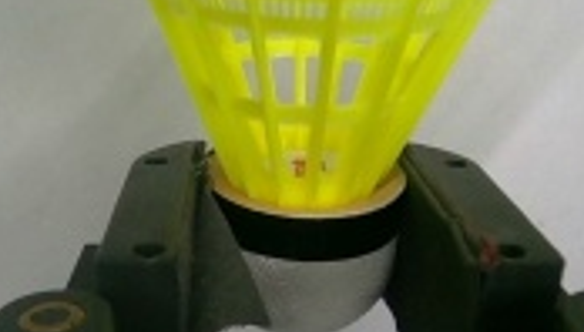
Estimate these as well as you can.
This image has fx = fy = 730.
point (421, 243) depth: 9.5 cm
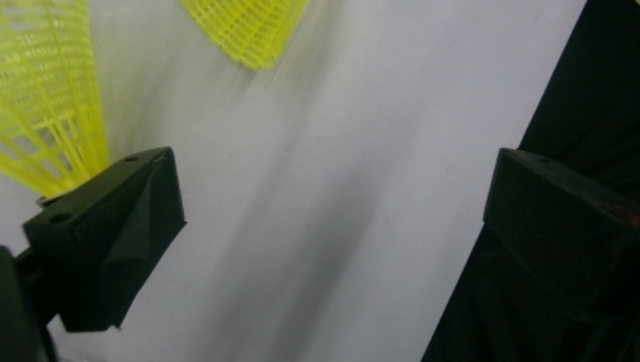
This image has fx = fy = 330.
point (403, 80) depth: 14.9 cm
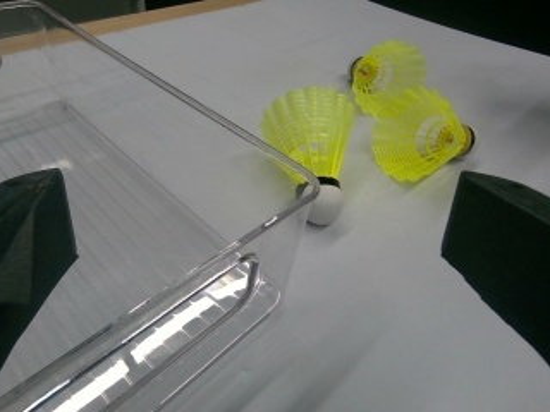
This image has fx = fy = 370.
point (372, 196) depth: 26.2 cm
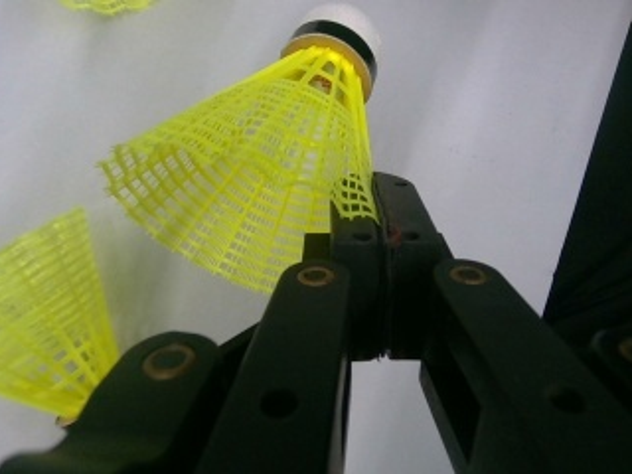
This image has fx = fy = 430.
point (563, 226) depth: 18.2 cm
